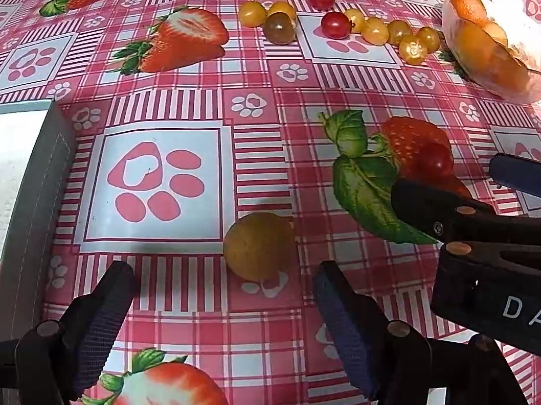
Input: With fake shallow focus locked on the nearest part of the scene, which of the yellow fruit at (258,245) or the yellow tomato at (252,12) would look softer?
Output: the yellow tomato
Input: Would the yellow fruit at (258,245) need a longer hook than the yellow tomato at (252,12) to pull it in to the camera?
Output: no
